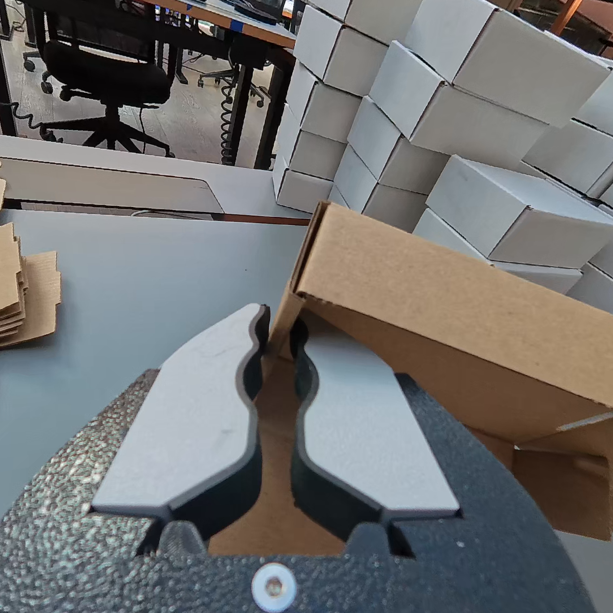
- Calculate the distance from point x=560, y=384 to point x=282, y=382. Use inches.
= 4.7
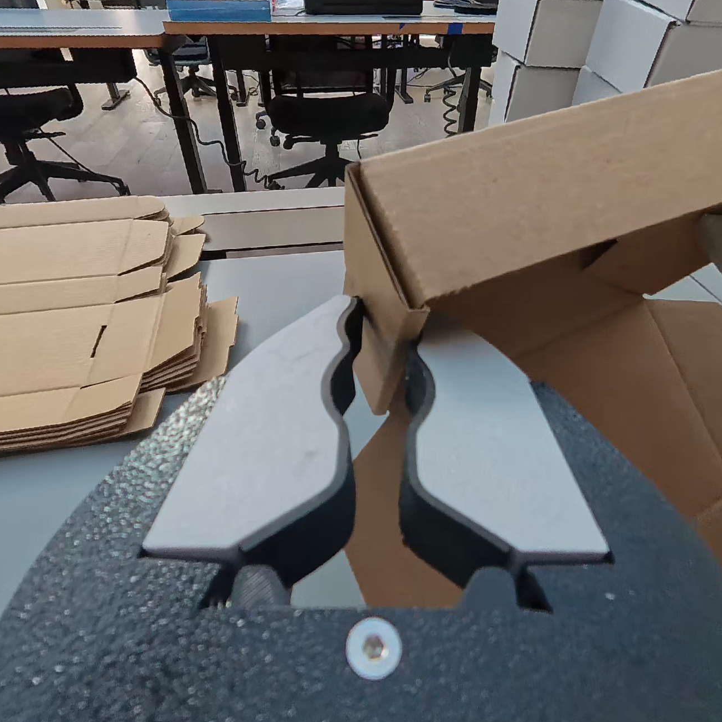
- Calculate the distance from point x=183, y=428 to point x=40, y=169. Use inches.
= 102.5
